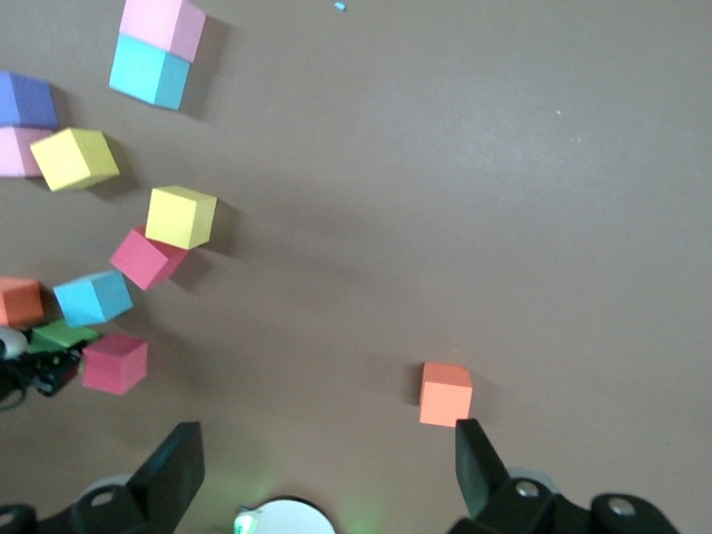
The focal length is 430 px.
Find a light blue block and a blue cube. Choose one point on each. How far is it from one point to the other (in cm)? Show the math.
Light blue block: pixel (147, 72), depth ≈ 49.3 cm
Blue cube: pixel (26, 97), depth ≈ 53.6 cm
Difference in the image plane ≈ 17.4 cm
Depth difference = 53.6 - 49.3 = 4.3 cm
Total distance = sqrt(difference in the image plane^2 + depth difference^2) = sqrt(17.4^2 + 4.3^2) = 17.9 cm
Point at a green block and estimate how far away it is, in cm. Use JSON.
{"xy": [56, 333], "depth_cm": 62.2}
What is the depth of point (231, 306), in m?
0.62
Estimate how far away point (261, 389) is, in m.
0.64
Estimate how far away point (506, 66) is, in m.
0.50
